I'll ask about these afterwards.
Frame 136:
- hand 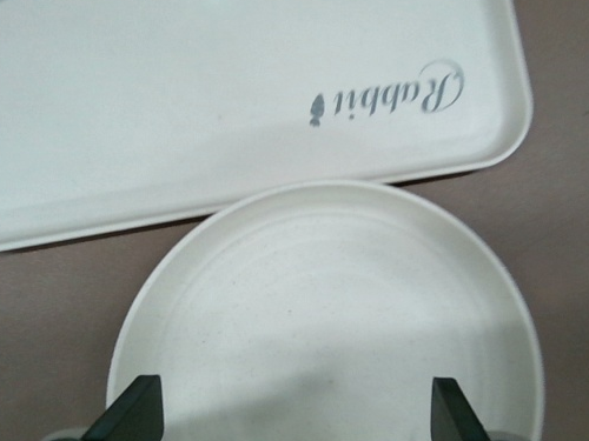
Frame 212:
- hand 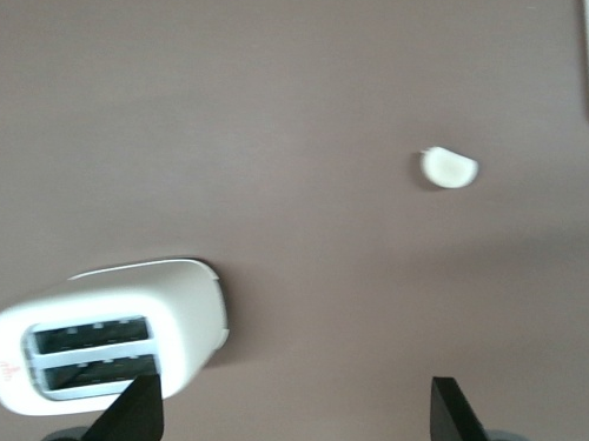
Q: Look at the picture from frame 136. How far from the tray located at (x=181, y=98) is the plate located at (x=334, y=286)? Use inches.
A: approximately 4.8 inches
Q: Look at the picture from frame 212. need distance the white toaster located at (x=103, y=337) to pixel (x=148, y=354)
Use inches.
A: approximately 2.3 inches
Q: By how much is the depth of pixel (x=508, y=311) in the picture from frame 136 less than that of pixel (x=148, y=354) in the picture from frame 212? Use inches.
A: 11.2 inches
